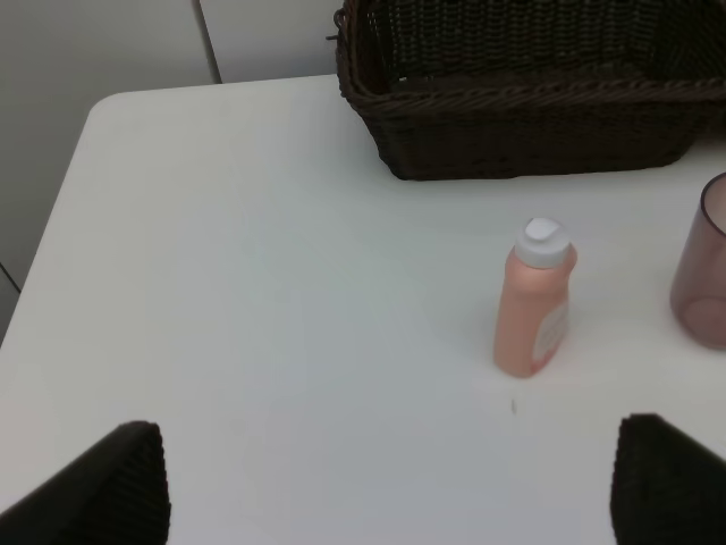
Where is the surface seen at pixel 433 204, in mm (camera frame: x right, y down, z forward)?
(56, -50, 541)

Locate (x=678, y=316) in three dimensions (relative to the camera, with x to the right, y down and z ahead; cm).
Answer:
(20.3, 3.1, 44.6)

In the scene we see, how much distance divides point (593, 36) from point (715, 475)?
23.59 inches

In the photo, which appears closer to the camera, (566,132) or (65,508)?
(65,508)

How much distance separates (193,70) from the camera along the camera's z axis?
687 millimetres

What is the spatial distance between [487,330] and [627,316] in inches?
3.67

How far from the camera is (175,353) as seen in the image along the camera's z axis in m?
0.47

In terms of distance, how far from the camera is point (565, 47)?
0.62 m

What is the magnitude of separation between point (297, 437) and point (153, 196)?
25.7 cm

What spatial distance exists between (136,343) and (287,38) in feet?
1.13

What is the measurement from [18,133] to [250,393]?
17.78 inches

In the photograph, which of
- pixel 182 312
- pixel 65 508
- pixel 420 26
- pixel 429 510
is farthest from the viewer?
pixel 420 26

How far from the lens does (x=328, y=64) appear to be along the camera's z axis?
69.3cm

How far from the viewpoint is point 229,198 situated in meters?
0.56

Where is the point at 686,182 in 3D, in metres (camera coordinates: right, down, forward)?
(0.249, -0.066, 0.536)

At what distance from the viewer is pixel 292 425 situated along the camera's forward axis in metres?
0.43

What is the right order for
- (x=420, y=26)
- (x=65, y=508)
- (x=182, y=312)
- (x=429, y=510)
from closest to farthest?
(x=65, y=508) → (x=429, y=510) → (x=182, y=312) → (x=420, y=26)

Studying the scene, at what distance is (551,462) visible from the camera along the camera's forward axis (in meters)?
0.40

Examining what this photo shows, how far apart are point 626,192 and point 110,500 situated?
0.51m

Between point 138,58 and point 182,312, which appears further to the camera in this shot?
point 138,58

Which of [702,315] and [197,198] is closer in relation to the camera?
[702,315]

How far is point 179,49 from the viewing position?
0.67 metres

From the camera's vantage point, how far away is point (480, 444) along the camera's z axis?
41.1cm
